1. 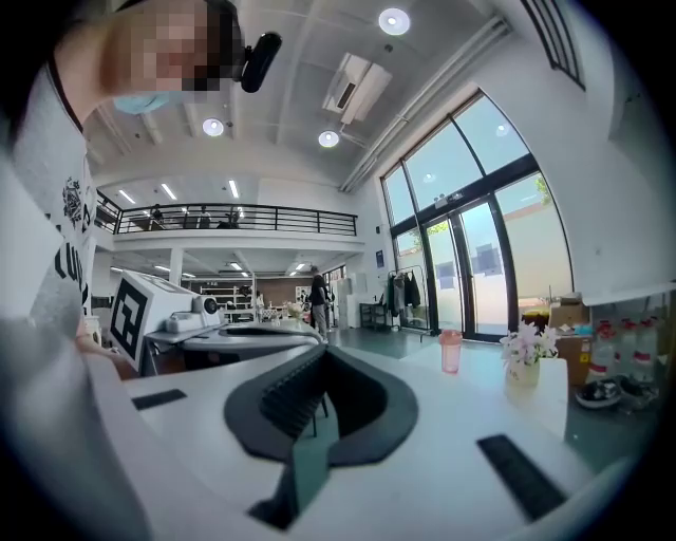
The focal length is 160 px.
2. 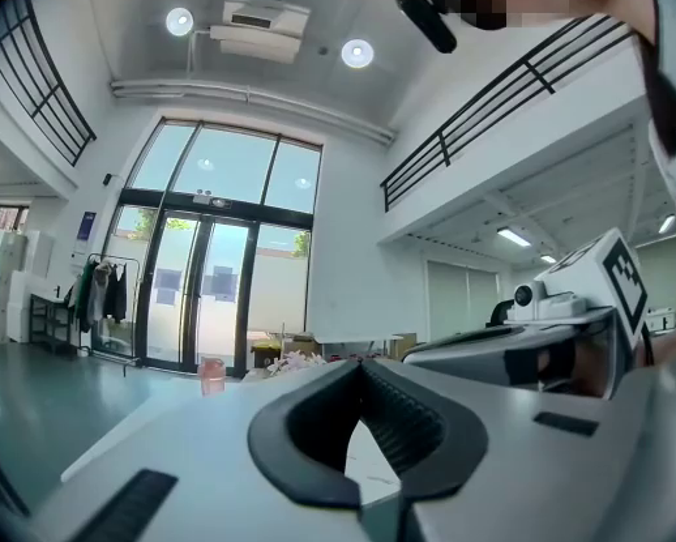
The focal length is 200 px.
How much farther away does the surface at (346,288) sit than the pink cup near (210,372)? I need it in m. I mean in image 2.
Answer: 2.6
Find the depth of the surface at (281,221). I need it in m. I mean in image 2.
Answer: 3.2
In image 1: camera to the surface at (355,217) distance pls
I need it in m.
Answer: 5.1
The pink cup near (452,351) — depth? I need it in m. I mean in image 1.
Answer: 0.5
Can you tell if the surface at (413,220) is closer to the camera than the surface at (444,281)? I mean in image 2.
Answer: yes
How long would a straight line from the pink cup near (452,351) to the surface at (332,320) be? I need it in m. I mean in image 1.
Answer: 5.8
